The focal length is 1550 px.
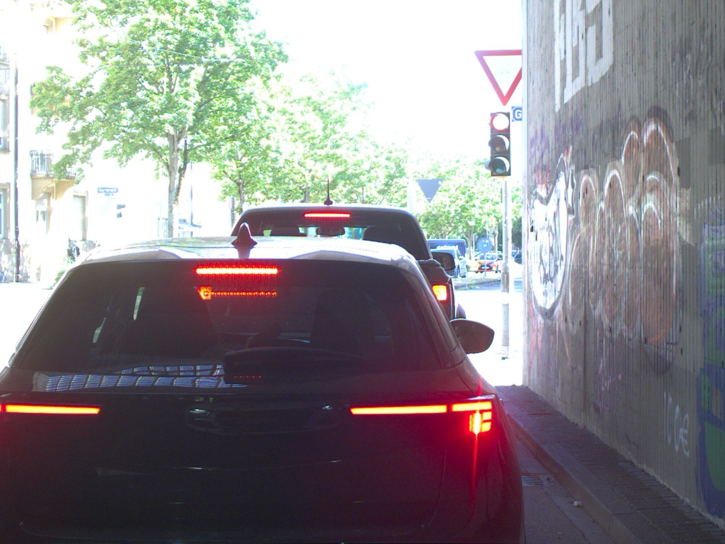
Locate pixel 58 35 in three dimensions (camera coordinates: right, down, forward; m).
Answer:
(-12.41, -9.58, 63.58)

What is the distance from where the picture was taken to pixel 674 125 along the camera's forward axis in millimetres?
9091

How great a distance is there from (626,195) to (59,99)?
1866 inches

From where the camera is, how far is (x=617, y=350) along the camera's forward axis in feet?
36.2

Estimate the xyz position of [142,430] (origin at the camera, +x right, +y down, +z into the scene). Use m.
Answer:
(-0.61, 0.44, 4.31)

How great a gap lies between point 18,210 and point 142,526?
57.5 metres

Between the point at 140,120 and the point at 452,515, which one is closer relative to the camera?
the point at 452,515

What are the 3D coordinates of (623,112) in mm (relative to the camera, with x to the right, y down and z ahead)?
(1820, -1105, 10806)

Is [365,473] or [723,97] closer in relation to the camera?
[365,473]

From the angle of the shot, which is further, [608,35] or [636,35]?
[608,35]

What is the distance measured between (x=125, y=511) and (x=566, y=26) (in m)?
10.1

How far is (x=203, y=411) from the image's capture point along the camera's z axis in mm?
4347

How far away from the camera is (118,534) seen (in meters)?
4.33

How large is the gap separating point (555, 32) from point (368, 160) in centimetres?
6416

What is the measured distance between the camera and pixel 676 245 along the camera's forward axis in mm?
8999

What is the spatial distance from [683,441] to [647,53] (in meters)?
2.54

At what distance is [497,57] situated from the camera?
19.6 m

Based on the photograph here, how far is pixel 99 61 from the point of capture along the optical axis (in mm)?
59950

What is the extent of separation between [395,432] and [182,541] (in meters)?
0.65

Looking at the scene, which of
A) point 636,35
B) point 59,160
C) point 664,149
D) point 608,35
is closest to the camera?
point 664,149

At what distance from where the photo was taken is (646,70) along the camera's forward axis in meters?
9.92

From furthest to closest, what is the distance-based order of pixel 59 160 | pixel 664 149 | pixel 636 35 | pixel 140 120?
1. pixel 59 160
2. pixel 140 120
3. pixel 636 35
4. pixel 664 149

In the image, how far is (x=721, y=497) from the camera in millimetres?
7952
